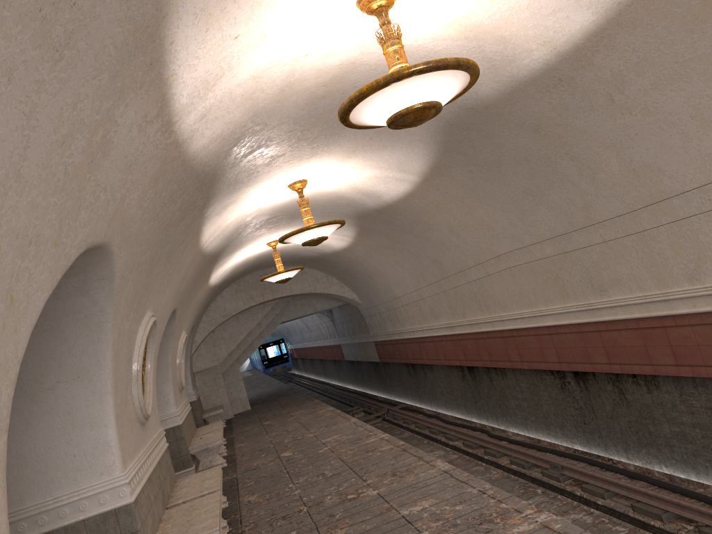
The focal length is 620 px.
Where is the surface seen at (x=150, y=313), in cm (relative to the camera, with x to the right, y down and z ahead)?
(-229, 52, 686)

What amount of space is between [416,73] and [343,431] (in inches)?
332

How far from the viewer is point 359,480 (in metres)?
7.52

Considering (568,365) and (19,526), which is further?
(568,365)

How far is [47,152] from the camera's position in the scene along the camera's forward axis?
2.56 metres

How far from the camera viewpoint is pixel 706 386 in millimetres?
6455

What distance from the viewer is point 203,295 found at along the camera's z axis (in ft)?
45.3

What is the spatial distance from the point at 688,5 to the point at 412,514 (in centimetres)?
472

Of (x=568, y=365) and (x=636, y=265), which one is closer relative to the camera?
(x=636, y=265)

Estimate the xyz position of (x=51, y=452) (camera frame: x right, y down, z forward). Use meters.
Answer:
(-2.53, 1.54, 5.12)

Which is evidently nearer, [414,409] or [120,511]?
[120,511]

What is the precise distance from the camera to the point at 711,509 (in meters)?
5.85

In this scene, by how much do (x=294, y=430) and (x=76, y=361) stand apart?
8.36m

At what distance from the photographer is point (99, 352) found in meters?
5.08

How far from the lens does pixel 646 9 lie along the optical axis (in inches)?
173

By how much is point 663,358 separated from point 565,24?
3.95 metres

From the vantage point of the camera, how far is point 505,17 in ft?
15.8

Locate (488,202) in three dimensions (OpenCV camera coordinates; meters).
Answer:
(1.83, -0.89, 8.51)

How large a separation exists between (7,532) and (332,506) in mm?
4623

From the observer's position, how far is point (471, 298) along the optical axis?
11.2 m

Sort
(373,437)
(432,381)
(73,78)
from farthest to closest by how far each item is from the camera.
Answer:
(432,381) > (373,437) > (73,78)

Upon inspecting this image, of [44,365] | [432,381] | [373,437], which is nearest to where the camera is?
[44,365]

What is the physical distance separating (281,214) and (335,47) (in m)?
6.17
